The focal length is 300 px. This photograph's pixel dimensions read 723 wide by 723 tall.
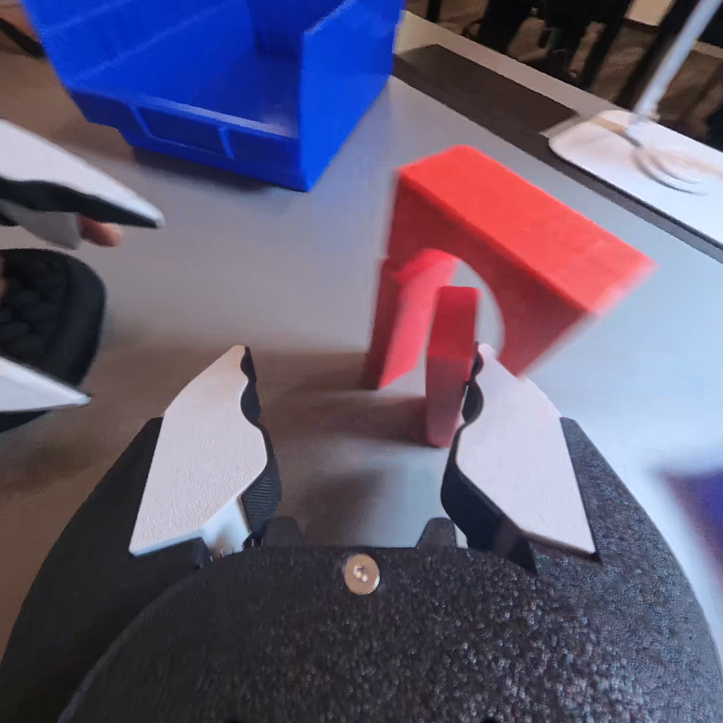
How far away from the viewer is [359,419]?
17.4 centimetres

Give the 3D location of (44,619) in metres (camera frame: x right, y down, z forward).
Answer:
(-0.050, 0.041, 0.048)

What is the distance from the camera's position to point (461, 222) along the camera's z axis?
0.07 meters

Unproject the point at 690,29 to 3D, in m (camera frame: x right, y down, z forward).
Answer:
(0.284, -0.287, 0.262)

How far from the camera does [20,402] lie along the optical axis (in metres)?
0.10

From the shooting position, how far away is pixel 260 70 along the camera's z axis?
0.38m

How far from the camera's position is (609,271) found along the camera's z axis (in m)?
0.07

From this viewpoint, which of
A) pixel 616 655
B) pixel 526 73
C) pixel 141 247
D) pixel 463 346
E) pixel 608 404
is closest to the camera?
pixel 616 655

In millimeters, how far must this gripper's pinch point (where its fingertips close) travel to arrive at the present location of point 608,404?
161

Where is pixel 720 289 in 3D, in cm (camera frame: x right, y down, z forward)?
(28.3, -5.7, 23.9)

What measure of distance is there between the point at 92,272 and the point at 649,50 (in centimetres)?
205.8

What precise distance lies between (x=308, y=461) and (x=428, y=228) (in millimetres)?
127

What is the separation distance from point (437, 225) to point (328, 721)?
9.4cm

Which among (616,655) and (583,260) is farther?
(583,260)

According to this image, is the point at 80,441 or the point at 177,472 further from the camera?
the point at 80,441

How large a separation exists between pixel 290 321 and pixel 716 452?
0.871ft

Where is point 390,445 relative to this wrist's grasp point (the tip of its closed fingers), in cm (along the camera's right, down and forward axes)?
(1.6, 5.5, 2.3)

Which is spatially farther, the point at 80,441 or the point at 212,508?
the point at 80,441

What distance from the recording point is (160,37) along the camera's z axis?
292 mm

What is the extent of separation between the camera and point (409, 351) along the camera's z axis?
16.0 centimetres

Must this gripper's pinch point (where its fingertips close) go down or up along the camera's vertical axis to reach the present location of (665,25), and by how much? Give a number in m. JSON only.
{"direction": "up", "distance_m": 1.192}

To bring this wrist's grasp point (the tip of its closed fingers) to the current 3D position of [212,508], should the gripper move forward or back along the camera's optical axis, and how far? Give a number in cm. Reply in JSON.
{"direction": "back", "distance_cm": 8.1}

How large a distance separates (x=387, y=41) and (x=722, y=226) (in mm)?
374

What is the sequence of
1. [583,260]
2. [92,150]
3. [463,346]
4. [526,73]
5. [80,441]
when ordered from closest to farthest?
1. [583,260]
2. [463,346]
3. [80,441]
4. [92,150]
5. [526,73]

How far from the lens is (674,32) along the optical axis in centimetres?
108.8

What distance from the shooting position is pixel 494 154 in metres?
0.32

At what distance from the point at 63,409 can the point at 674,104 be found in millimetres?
3518
